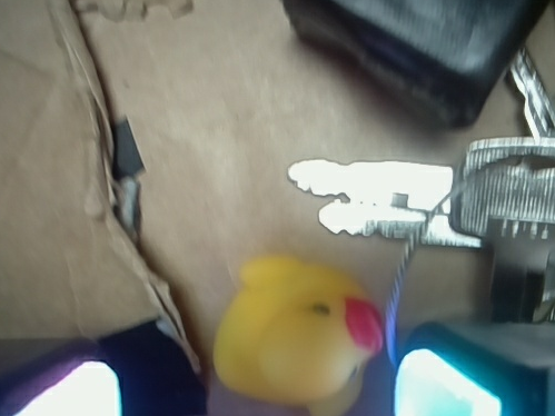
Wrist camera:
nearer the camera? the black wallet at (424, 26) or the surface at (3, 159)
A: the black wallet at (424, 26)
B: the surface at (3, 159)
A: the black wallet at (424, 26)
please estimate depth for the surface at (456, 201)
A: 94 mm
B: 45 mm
A: 94 mm
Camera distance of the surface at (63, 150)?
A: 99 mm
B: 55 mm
A: 99 mm
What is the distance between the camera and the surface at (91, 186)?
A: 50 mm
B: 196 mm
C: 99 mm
C: 99 mm
